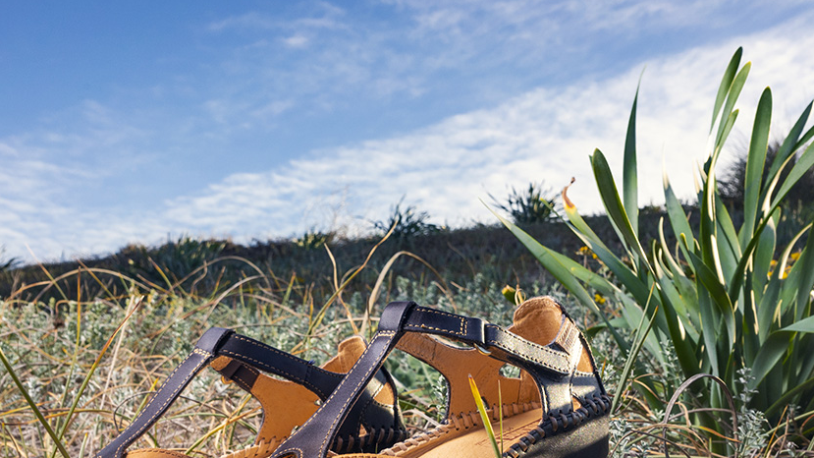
Give me the range from the camera to the velcro strap @ (487, 338).
(A) 177 mm
(B) 323 mm
B
What is the depth value of point (537, 322)?
(A) 256 mm
(B) 160 mm
(C) 100 mm
(D) 409 mm
D
what is distance between the velcro strap @ (487, 338) and point (537, 322)
(A) 778 mm
(B) 190 mm
(C) 385 mm
(D) 94 mm
D
